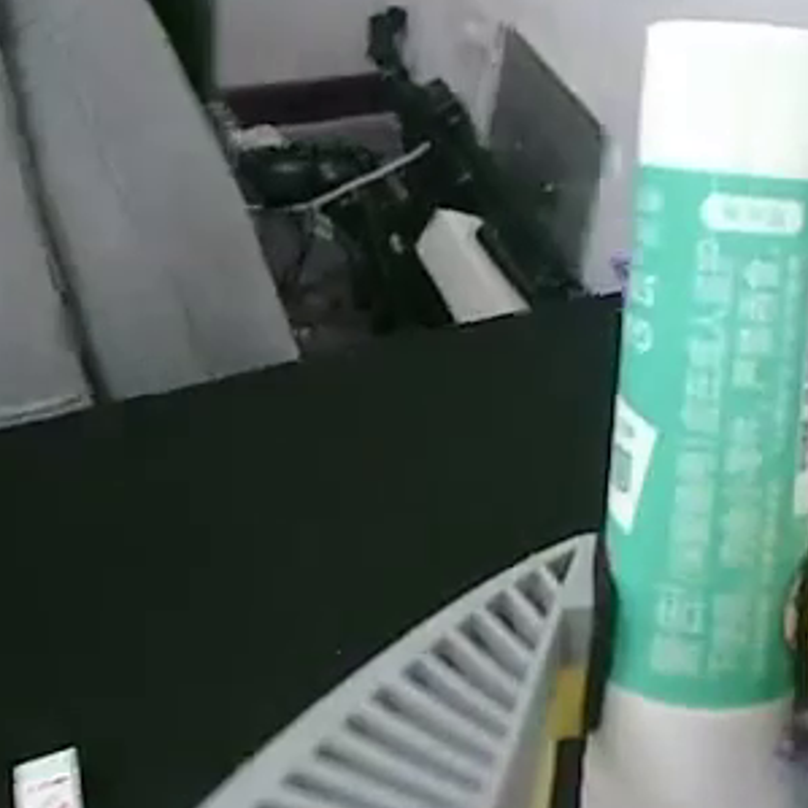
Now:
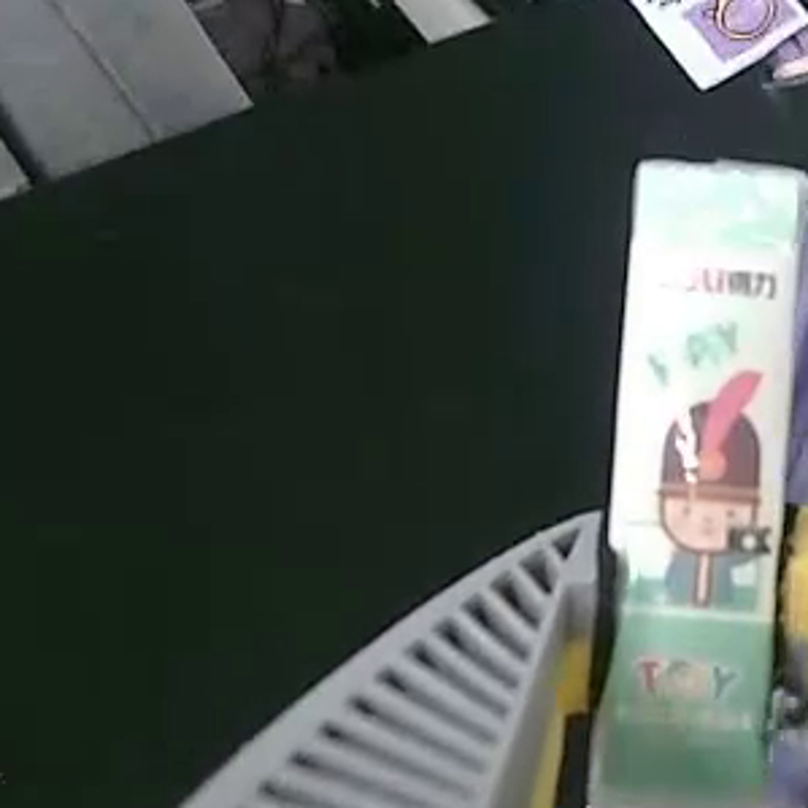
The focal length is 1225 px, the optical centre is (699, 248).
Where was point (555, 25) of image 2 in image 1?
[580, 324]
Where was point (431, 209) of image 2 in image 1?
[451, 475]
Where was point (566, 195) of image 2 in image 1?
[574, 480]
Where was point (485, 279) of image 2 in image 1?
[489, 548]
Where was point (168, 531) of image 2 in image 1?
[163, 750]
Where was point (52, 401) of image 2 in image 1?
[79, 608]
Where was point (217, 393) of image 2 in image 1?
[230, 622]
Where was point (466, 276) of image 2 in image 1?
[473, 543]
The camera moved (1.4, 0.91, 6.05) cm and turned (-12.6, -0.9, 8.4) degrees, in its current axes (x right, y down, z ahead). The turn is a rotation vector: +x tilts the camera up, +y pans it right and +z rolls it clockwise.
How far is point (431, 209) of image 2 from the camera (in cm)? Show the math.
Same point in image 1: (451, 475)
Lens distortion: small
Without the rotation = (451, 475) rotated by (12.6, 0.9, -8.4) degrees = (491, 235)
Parallax in x = 491 − 431 = 60 px
Pixels from centre = 491 − 699 = -208 px
Depth = (focal length × move right − pixels from centre × move ahead) / parallax = (1225 × 1.4 − (-208) × 6.05) / 60 = (1715 − (-1258.4)) / 60 = 2973.4 / 60 = 49.6 cm
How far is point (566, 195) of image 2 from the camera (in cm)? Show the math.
Same point in image 1: (574, 480)
Lens distortion: small
Without the rotation = (574, 480) rotated by (12.6, 0.9, -8.4) degrees = (611, 223)
Parallax in x = 611 − 566 = 45 px
Pixels from centre = 611 − 699 = -88 px
Depth = (focal length × move right − pixels from centre × move ahead) / parallax = (1225 × 1.4 − (-88) × 6.05) / 45 = (1715 − (-532.4)) / 45 = 2247.4 / 45 = 49.9 cm
